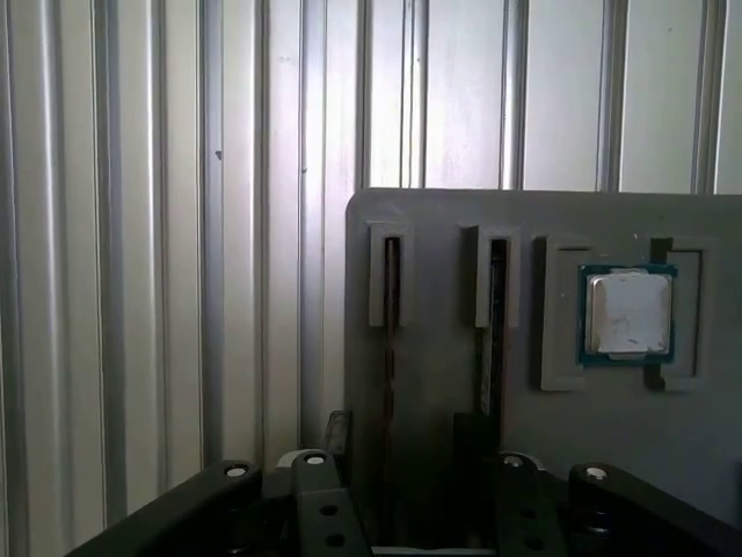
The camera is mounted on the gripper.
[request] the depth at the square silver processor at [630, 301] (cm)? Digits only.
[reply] 16.5
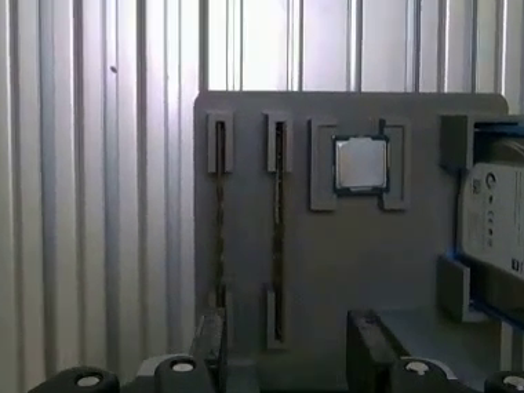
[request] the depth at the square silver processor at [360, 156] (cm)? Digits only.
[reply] 34.0
